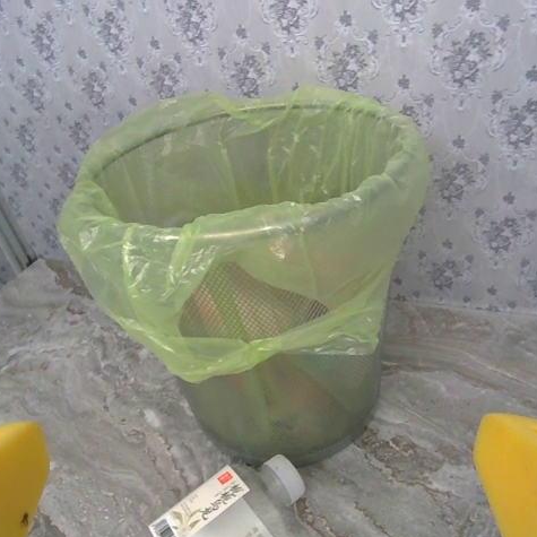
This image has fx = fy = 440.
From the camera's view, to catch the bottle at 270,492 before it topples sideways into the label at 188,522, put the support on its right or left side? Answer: left
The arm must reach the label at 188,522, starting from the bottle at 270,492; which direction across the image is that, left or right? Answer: left
